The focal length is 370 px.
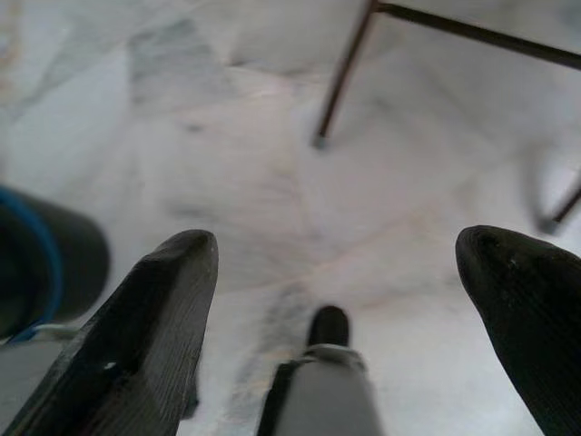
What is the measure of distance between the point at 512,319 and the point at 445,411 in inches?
23.64

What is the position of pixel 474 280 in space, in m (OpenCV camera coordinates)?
(0.047, 0.015, 0.091)

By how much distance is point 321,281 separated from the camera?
0.627 m

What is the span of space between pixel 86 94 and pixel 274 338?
668 mm

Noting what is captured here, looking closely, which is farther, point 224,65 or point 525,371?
point 224,65

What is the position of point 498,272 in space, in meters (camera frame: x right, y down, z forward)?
(0.046, 0.011, 0.079)

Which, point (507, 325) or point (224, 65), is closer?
point (507, 325)

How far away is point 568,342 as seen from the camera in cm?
6.2

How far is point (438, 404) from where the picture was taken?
0.572 meters

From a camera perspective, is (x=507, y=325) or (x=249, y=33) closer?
(x=507, y=325)

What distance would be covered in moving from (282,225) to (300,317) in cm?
16.1

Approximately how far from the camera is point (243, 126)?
713mm

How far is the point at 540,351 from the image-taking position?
6.9cm

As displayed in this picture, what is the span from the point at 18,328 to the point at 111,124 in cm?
45.1

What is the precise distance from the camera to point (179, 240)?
0.094 m

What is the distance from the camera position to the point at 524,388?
7.5 centimetres

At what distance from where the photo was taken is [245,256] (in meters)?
0.656

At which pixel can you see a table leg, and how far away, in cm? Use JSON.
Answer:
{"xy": [340, 82], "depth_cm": 60.4}
